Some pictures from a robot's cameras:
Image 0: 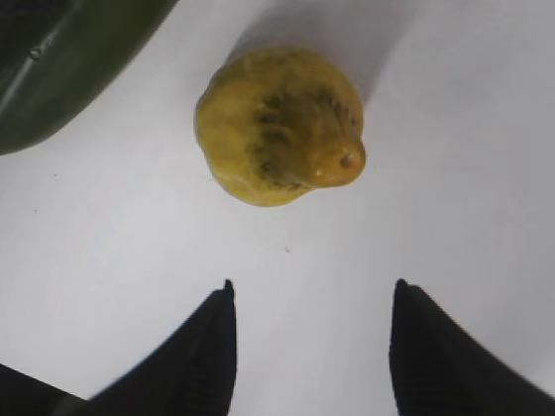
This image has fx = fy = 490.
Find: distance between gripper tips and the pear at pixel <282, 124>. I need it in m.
Approx. 0.094 m
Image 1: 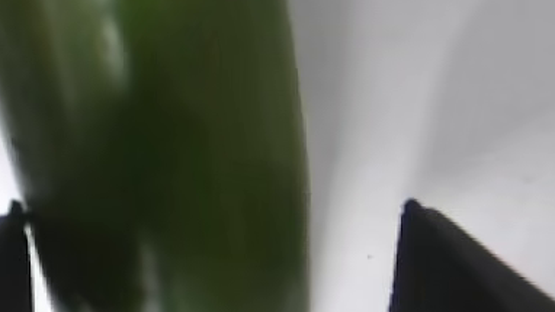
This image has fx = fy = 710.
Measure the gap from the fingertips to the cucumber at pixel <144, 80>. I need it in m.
Approx. 0.041 m
